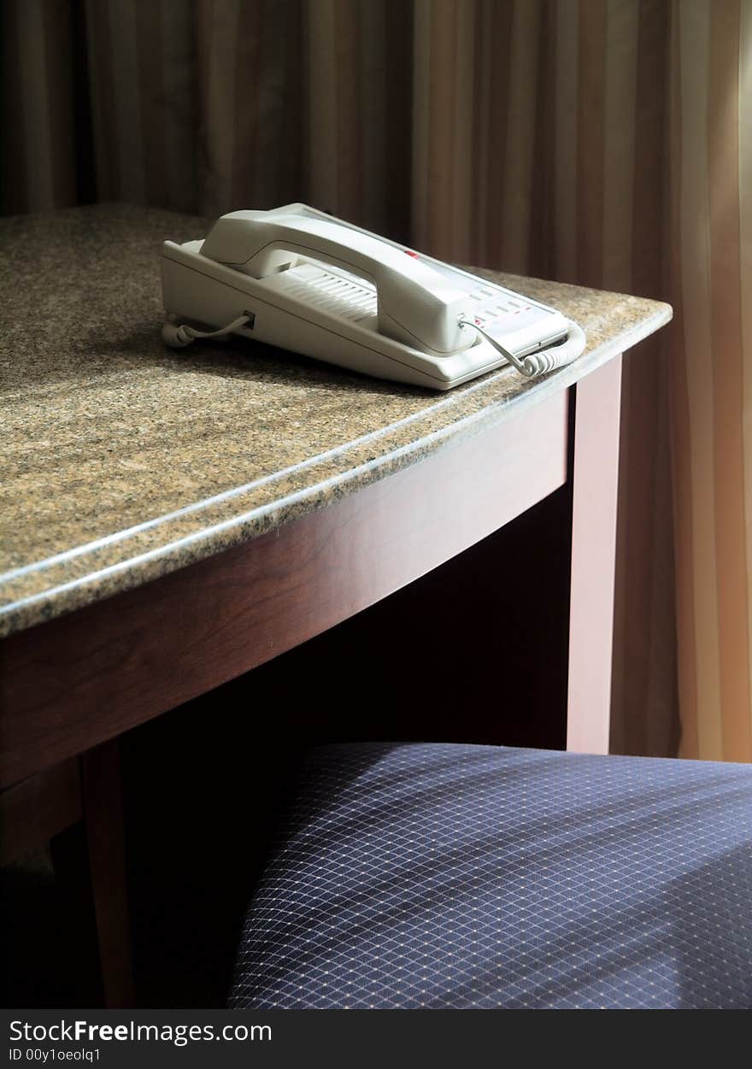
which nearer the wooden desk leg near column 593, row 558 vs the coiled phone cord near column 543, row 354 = coiled phone cord
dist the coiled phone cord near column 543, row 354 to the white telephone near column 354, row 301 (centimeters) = 12
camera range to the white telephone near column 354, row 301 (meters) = 1.10
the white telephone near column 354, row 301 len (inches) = 10
